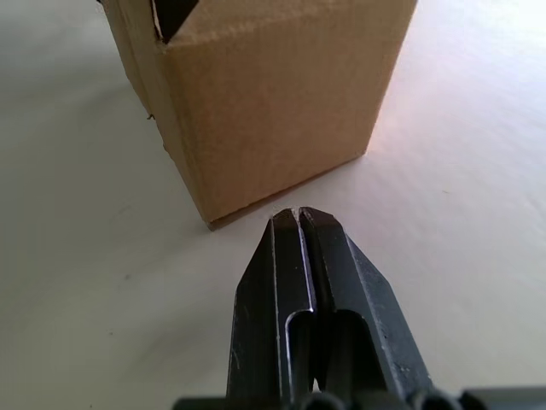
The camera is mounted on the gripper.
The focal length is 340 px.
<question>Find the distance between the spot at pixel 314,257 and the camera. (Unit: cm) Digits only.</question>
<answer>7.2</answer>
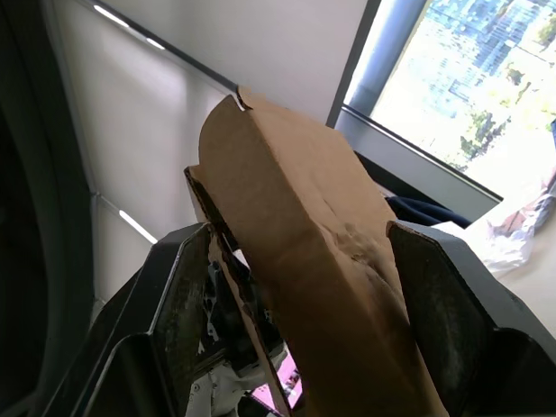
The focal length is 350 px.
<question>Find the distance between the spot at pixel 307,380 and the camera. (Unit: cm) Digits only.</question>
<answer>9.2</answer>
